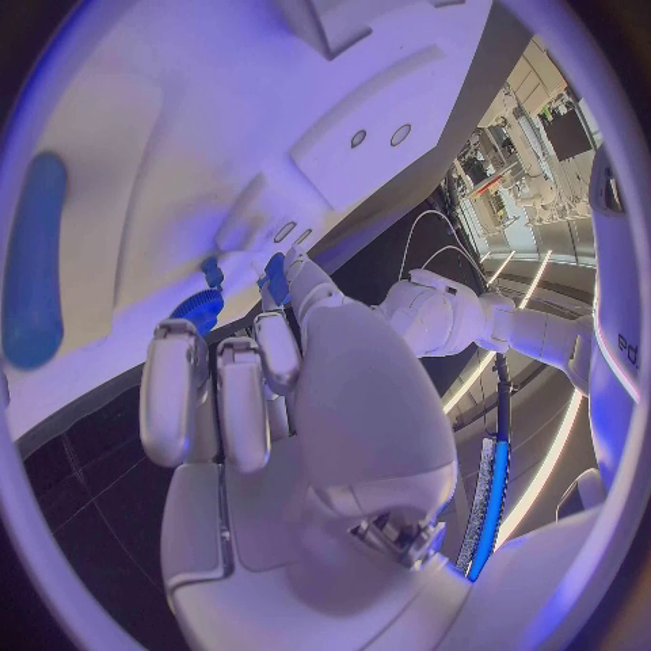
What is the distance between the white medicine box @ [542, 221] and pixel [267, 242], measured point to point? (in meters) White medicine box not found.
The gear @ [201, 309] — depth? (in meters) 0.163
